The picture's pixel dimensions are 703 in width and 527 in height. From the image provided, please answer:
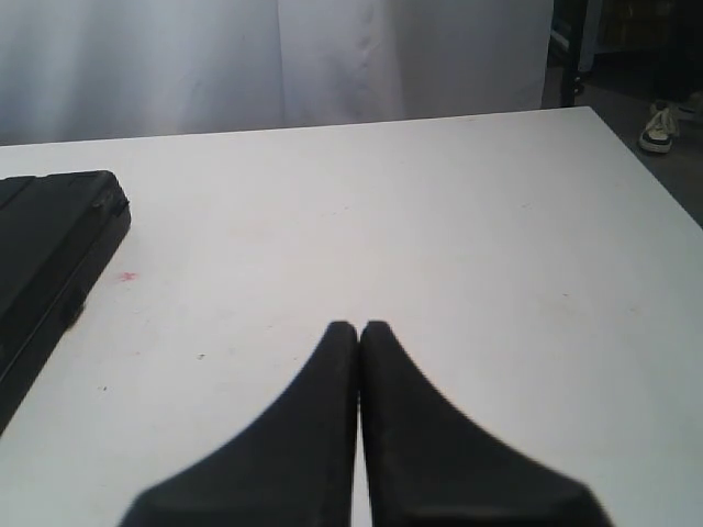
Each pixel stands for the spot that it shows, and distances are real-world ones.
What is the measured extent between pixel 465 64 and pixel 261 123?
0.33 m

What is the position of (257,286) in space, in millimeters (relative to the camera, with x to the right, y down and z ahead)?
(-73, 35, 424)

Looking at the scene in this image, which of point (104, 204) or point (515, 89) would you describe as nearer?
point (104, 204)

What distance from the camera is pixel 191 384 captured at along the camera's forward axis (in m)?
0.35

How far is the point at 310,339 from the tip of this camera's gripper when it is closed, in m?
0.26

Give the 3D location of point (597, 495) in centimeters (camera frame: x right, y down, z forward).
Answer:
(12.2, 12.6, 27.1)

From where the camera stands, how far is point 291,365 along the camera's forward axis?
35.5cm

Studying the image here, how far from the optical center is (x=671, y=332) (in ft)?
1.17

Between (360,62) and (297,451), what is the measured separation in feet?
2.54

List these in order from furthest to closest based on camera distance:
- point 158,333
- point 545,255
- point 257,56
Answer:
point 257,56
point 545,255
point 158,333

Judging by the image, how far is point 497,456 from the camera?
0.215 feet

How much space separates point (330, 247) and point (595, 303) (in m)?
0.21

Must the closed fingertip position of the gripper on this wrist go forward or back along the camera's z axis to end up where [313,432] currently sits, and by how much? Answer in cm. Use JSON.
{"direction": "back", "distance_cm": 4.7}

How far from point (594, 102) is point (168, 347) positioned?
2331 mm

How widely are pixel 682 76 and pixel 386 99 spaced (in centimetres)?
176.6

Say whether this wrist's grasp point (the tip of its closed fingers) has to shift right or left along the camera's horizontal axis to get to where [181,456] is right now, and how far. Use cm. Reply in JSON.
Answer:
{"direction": "left", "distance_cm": 9.6}

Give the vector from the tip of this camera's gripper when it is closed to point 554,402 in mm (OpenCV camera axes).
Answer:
(117, 60, 198)

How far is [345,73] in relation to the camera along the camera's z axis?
794 mm

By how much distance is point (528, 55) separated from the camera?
84.1 cm

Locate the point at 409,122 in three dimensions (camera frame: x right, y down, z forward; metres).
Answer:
(0.072, -0.146, 0.665)

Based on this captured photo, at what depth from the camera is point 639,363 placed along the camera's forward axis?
1.105ft

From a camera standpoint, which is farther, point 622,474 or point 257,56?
point 257,56

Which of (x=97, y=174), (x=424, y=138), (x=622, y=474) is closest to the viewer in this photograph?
(x=622, y=474)

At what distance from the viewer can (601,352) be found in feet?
1.13

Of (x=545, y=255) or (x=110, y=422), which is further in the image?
(x=545, y=255)

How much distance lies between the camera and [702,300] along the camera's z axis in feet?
1.24

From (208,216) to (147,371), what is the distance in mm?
191
